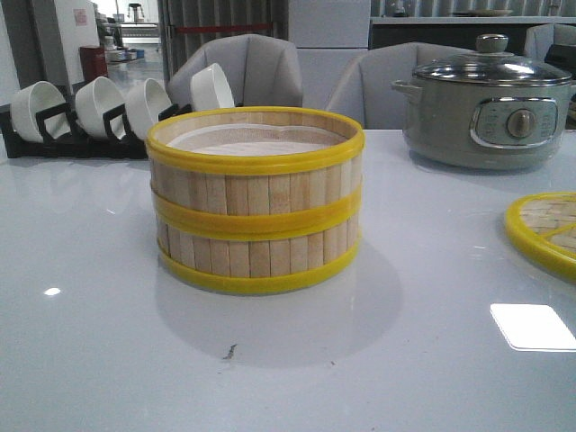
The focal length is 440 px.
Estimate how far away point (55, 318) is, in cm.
37.6
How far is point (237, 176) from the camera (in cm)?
36.0
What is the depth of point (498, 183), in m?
0.668
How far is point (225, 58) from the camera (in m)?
1.579
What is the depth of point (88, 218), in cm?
56.0
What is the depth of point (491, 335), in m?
0.352
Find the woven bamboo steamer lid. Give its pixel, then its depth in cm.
(541, 228), 46.8 cm
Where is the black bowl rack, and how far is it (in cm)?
(59, 134), 84.4 cm
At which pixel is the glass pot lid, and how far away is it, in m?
(491, 61), 0.697 m
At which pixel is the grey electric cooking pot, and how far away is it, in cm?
(453, 125), 66.5 cm
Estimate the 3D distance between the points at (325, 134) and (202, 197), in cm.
20.6
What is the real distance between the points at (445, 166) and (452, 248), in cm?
26.3
